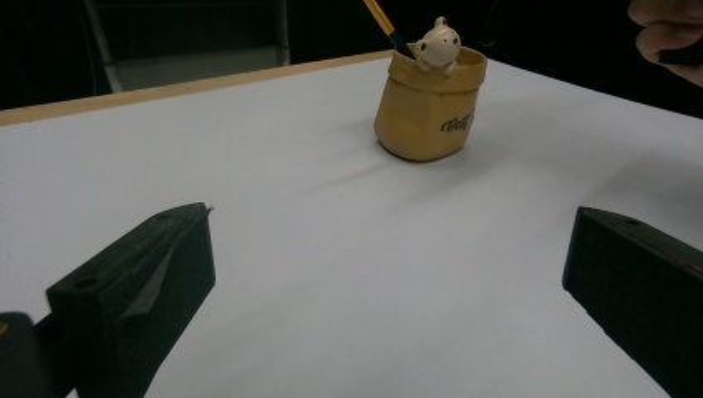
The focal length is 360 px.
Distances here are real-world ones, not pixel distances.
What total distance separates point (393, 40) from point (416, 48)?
40mm

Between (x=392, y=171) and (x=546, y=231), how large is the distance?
0.12 metres

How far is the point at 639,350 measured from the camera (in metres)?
0.07

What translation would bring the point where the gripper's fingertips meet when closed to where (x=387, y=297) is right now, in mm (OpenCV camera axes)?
(8, 43, 71)

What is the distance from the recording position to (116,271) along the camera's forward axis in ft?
0.19

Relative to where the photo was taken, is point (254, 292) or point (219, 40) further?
point (219, 40)

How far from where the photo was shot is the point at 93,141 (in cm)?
29.1

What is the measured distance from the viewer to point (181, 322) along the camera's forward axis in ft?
0.24

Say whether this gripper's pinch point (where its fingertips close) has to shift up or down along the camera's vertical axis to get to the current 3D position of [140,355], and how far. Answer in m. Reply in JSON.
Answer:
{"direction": "down", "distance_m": 0.019}

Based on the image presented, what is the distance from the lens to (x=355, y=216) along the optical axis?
236 mm

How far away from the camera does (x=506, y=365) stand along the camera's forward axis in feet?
0.52

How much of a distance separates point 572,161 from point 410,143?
153 millimetres

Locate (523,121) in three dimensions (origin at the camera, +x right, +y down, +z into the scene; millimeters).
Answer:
(183, -83, 383)

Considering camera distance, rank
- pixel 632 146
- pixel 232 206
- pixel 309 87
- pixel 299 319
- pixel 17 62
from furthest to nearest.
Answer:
pixel 17 62 > pixel 309 87 > pixel 632 146 > pixel 232 206 > pixel 299 319

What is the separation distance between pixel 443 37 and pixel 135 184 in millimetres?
232

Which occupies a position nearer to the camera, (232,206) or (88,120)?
(232,206)

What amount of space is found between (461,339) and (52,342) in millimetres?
156

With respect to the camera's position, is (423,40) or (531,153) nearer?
(423,40)

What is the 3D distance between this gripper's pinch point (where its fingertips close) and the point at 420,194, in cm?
15.2

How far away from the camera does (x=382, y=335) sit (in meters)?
0.17

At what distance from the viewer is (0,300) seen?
0.17 metres

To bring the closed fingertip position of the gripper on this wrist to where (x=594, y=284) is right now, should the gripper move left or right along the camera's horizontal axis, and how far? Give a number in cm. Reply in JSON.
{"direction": "right", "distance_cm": 4.7}

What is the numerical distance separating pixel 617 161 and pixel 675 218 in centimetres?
8.0

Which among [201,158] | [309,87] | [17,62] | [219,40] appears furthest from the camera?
[219,40]

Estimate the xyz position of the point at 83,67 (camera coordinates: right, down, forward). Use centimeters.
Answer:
(-100.3, -49.6, 133.3)

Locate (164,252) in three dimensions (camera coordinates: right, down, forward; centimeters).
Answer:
(-3.5, 1.0, 6.8)

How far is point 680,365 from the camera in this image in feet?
0.21
